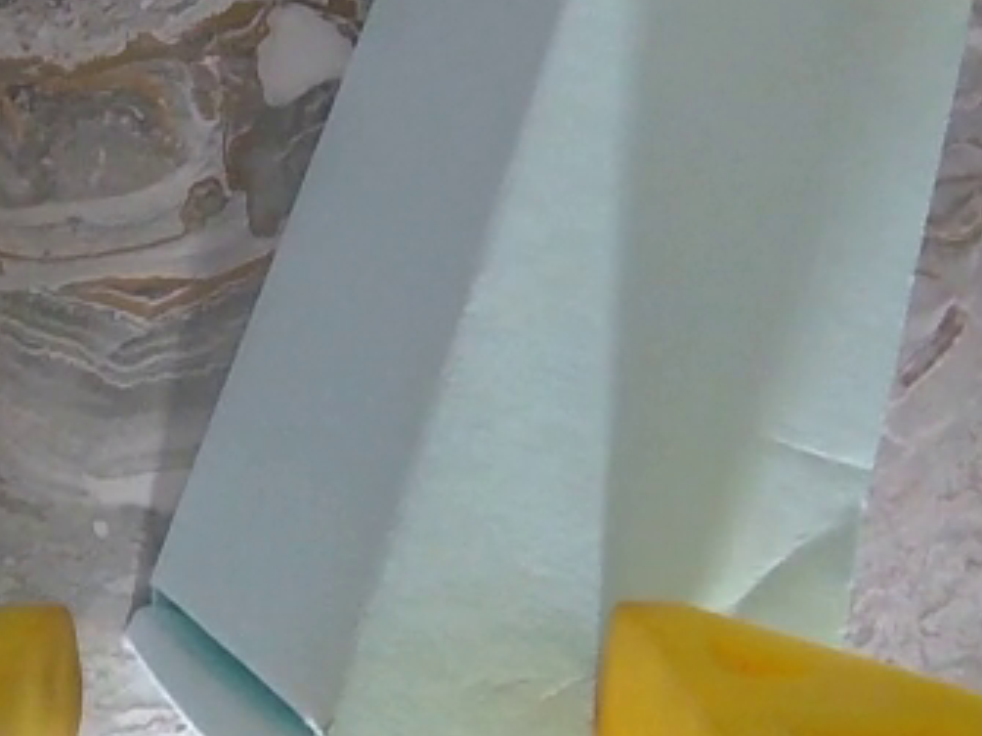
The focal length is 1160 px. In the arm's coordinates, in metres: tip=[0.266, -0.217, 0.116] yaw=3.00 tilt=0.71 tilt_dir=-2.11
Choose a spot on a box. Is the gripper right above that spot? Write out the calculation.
Box: pixel (634, 268)
Spot straight below the gripper: (341, 672)
Offset right in the image ≈ 0.025 m
Offset up in the image ≈ 0.034 m
Image right, in the arm's axes = (cos(yaw), sin(yaw)) = (cos(3.00), sin(3.00)) = (-0.990, 0.141)
Image up, in the arm's axes = (-sin(yaw), cos(yaw)) = (-0.141, -0.990)
Move = offset right · image right + offset up · image up = 0.025 · (-0.990, 0.141) + 0.034 · (-0.141, -0.990) = (-0.030, -0.030) m
Goal = tip + move = (0.266, -0.217) + (-0.030, -0.030) = (0.236, -0.247) m
Length of the move = √((-0.030)² + (-0.030)²) = 0.042 m
Lined up (within 0.02 m)? 0.042 ≥ 0.02, so no
